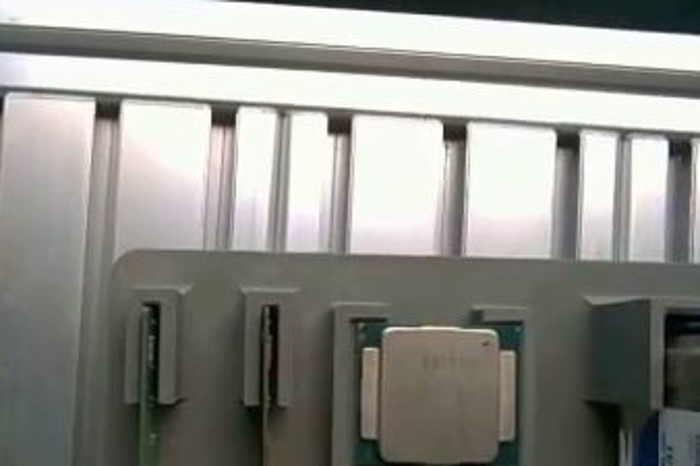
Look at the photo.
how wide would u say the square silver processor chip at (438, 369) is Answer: 3.7 cm
